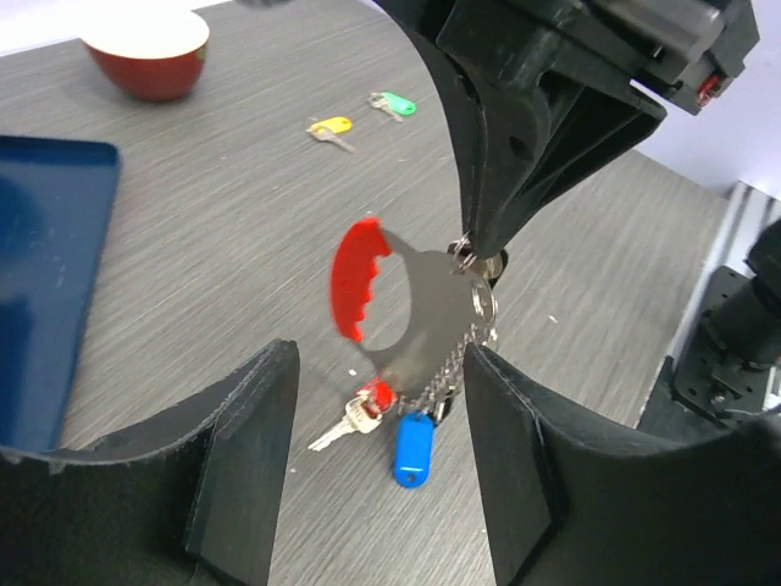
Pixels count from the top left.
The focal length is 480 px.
To get the yellow key seen at (x=337, y=125) sharp after focusing on the red handle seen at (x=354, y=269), would the focus have to move closer in?
Answer:
no
Printing this photo line by line beginning at the top, would the yellow key seen at (x=337, y=125) start printing later than the red handle?
Answer:
no
Under the convention that brightness falls off with distance from the lens in a depth image, which object shows up more brightly, the yellow key seen at (x=337, y=125) or the red handle?
Answer:
the red handle
